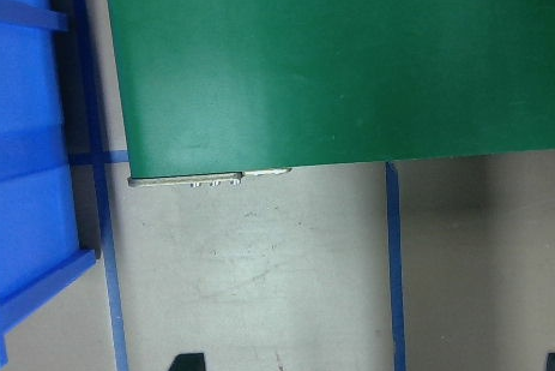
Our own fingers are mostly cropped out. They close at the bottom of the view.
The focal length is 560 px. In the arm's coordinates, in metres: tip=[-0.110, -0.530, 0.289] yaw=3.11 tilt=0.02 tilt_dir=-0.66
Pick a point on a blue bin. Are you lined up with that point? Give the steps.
Blue bin: pixel (16, 255)
Going straight down, the gripper lands at: (361, 197)
Gap right in the picture ~ -0.235 m
Gap up in the picture ~ -0.019 m
Picture right, in the arm's axes = (cos(yaw), sin(yaw)) = (cos(3.11), sin(3.11)) = (-1.000, 0.032)
Picture up, in the arm's axes = (-sin(yaw), cos(yaw)) = (-0.032, -1.000)
Move = gap right * picture right + gap up * picture up = -0.235 * (-1.000, 0.032) + (-0.019) * (-0.032, -1.000) = (0.236, 0.011) m
Goal = tip + move = (-0.110, -0.530) + (0.236, 0.011) = (0.126, -0.519) m
Length of the move = sqrt(0.236**2 + 0.011**2) = 0.236 m
Lined up (within 0.02 m)? 0.236 >= 0.02, so no
